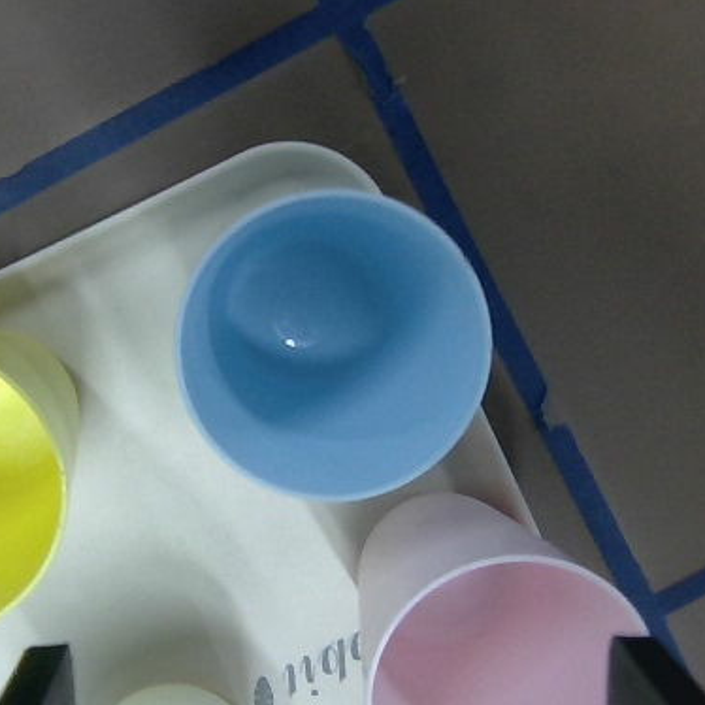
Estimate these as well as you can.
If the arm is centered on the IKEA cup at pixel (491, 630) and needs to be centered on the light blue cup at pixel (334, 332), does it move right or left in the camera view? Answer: left
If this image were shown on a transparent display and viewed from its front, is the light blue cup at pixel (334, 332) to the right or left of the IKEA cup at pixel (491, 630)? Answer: left
